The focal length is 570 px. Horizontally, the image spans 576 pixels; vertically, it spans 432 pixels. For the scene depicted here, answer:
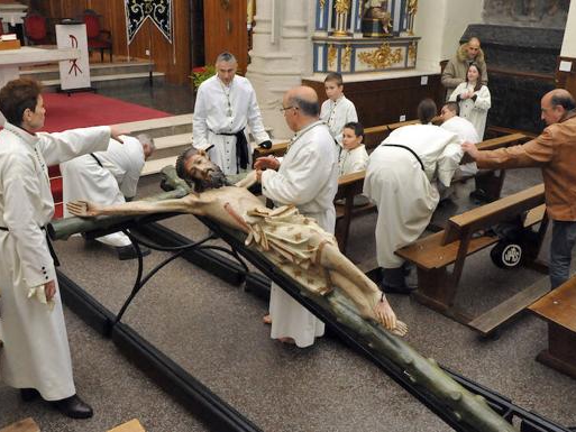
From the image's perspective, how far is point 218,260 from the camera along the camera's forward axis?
4.83 metres

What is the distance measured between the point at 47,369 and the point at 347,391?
1.71 meters

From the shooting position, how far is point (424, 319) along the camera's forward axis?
14.1 ft

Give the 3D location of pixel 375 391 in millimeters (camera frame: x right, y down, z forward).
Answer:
(533, 1066, 3461)

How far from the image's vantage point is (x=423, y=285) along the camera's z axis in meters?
4.48

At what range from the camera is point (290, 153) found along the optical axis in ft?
10.9

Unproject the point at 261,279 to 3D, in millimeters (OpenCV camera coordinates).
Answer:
(-212, 504, 4490)

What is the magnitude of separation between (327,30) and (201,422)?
23.5 ft

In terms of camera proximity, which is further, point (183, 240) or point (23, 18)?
point (23, 18)

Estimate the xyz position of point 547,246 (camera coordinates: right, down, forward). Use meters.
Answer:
(2.62, 0.31, 5.73)

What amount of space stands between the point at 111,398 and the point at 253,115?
128 inches

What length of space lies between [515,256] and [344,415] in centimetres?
268

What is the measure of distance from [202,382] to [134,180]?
2.48 m

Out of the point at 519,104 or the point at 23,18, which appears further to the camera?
the point at 23,18

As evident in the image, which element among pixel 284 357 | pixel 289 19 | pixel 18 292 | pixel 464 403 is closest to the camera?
pixel 464 403

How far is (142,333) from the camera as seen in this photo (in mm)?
4027

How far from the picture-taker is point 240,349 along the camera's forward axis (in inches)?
152

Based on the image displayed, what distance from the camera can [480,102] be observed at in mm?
7448

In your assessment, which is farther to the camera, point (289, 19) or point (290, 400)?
point (289, 19)

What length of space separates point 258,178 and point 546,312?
2000mm

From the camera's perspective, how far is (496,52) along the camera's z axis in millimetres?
10139

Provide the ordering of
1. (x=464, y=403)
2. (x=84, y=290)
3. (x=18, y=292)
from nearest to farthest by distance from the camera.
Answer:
(x=464, y=403)
(x=18, y=292)
(x=84, y=290)

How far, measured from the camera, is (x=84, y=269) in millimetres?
4907
